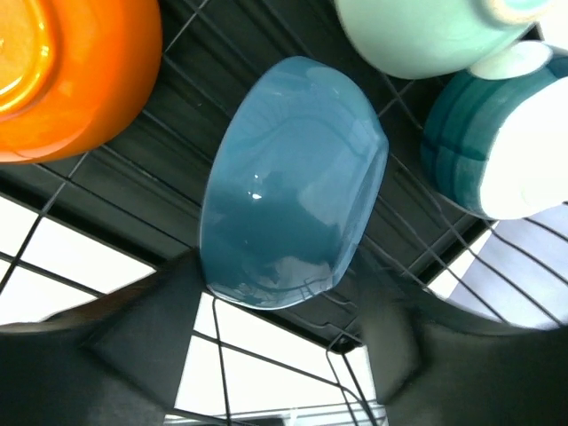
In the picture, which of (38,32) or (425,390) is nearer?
(425,390)

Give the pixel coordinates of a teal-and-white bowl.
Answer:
(484, 143)

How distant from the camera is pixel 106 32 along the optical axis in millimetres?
115

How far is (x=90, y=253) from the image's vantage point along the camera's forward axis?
0.805 feet

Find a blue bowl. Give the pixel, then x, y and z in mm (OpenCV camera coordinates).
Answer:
(293, 182), at (1, -10, 116)

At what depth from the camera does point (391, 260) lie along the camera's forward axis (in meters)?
0.303

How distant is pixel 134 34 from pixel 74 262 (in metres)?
0.186

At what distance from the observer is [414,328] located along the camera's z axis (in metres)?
0.075

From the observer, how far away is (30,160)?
0.452 ft

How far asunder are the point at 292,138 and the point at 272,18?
107 millimetres

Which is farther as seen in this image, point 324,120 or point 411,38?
point 411,38

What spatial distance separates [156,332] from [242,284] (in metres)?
0.039

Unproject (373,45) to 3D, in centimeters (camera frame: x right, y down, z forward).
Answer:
(4.2, -8.5, 17.8)

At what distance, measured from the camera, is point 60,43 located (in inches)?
4.18

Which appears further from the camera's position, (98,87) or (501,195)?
(501,195)

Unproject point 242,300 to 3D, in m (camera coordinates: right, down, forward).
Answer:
(-0.019, 0.035, 0.138)

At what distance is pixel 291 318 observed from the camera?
0.304 m

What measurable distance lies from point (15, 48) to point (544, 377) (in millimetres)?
141

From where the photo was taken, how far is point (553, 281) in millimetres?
371
